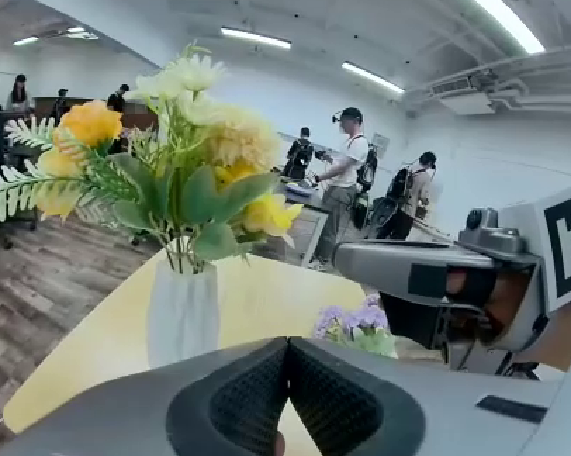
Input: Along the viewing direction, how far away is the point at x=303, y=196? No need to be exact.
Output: About 1.80 m
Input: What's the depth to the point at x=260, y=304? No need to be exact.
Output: About 0.50 m
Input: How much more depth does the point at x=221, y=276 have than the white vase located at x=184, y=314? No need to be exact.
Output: About 0.38 m
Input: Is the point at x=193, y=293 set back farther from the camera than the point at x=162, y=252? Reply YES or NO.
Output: NO
